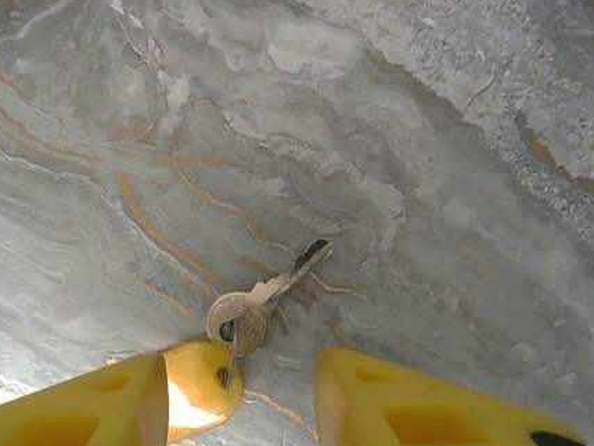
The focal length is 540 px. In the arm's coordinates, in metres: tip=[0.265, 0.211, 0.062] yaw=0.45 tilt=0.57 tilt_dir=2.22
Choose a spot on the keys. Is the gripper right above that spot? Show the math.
Keys: pixel (259, 305)
Spot straight below the gripper: (264, 331)
Error right in the image: about -0.001 m
Error up in the image: about 0.007 m
Image right, in the arm's axes = (cos(yaw), sin(yaw)) = (cos(0.45), sin(0.45)) = (0.900, 0.435)
Image up, in the arm's axes = (-sin(yaw), cos(yaw)) = (-0.435, 0.900)
Move = error right * image right + error up * image up = -0.001 * (0.900, 0.435) + 0.007 * (-0.435, 0.900) = (-0.004, 0.006) m
Goal = tip + move = (0.265, 0.211) + (-0.004, 0.006) = (0.261, 0.217) m
Distance to move = sqrt((-0.004)^2 + 0.006^2) = 0.007 m
Lined up (within 0.02 m)? 0.007 < 0.02, so yes
